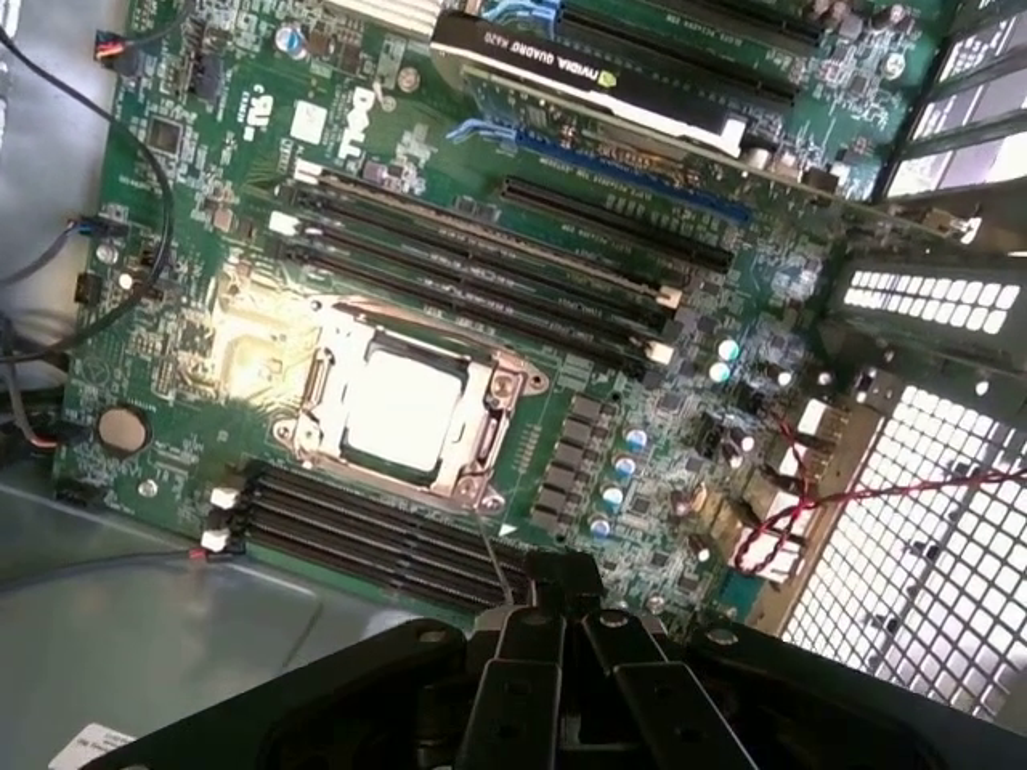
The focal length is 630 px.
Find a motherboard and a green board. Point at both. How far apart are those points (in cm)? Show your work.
Motherboard: at (507, 252), depth ≈ 24.5 cm
Green board: at (215, 376), depth ≈ 26.5 cm
Difference across the image ≈ 13.2 cm
Depth difference = 26.5 − 24.5 = 2.0 cm
Distance = √(difference across the image² + depth difference²) = √(13.2² + 2.0²) = 13.4 cm
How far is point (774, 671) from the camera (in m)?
0.092
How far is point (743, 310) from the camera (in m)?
0.246
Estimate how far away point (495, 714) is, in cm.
7.8
